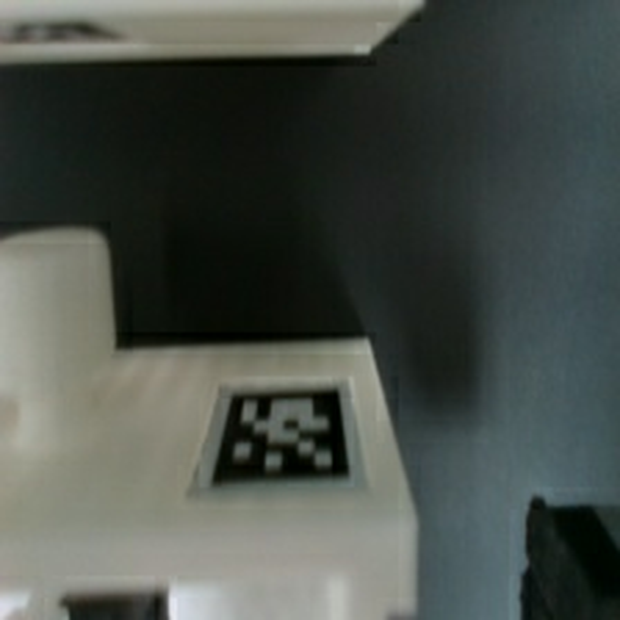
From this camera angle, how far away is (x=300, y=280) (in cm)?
9.5

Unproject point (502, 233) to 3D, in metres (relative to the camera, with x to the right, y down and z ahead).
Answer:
(0.040, -0.009, 0.094)

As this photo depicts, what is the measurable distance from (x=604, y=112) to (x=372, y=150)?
0.049 m

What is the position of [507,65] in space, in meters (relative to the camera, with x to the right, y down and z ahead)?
(0.039, -0.028, 0.090)

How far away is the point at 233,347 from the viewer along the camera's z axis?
3.75 inches

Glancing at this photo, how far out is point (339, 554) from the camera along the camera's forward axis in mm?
56

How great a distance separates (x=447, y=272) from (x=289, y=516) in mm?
54

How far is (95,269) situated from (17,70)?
0.128ft

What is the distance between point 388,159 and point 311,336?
0.089ft

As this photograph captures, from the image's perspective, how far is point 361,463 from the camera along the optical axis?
0.208ft

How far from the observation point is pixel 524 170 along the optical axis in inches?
3.64

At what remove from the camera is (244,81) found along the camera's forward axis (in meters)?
0.089

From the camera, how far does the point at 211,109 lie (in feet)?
0.294

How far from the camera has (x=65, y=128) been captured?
0.294ft

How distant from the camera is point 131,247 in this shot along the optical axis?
3.66 inches

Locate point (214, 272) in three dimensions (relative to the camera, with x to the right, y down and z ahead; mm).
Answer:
(-22, -4, 94)

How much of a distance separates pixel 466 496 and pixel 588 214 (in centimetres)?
4.4

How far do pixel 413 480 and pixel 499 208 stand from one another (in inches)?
1.53
